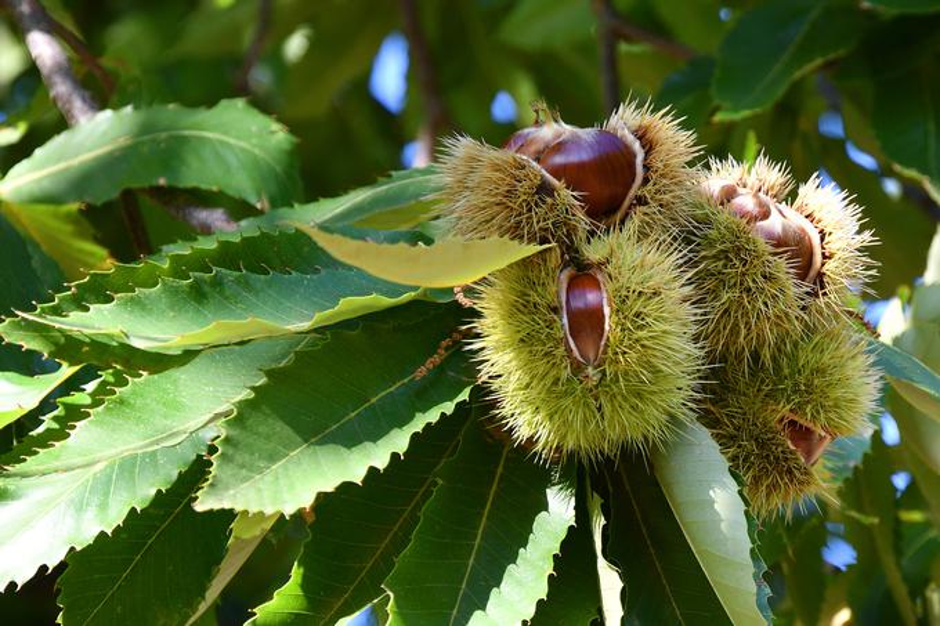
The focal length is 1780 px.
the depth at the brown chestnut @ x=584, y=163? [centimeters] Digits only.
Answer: 47.2
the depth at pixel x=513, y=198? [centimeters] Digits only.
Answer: 47.1
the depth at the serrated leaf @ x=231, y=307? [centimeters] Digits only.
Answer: 47.4
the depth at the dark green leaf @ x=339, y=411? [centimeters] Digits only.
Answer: 45.6
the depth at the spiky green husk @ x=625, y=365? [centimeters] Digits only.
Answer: 45.0
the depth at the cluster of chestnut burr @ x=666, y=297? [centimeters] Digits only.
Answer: 45.5
